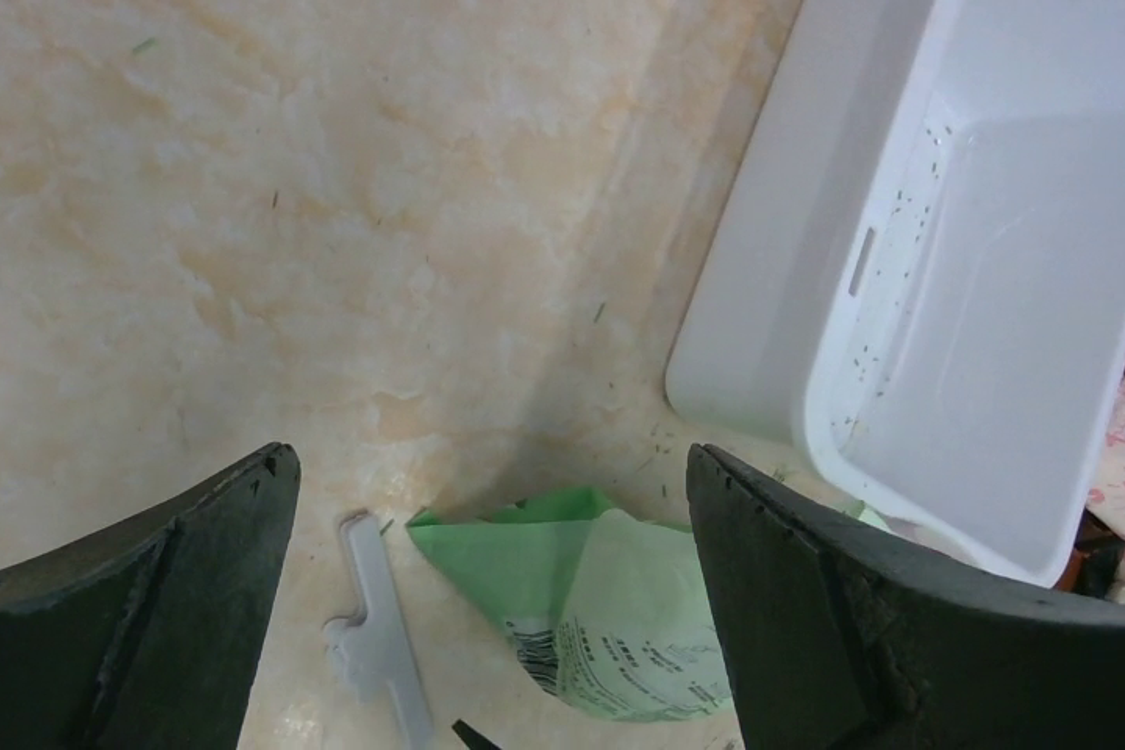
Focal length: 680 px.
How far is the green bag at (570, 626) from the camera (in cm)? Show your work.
Physical size ≈ 11.8 cm
Edge pixels: (550, 494), (584, 710)
Size in the image = √((584 - 550)² + (710 - 494)²) = 219 px
Depth = focal length · physical size / size in the image = 680 · 11.8 / 219 = 36.6 cm
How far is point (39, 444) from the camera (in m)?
0.30
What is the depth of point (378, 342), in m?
0.38
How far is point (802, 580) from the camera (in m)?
0.09
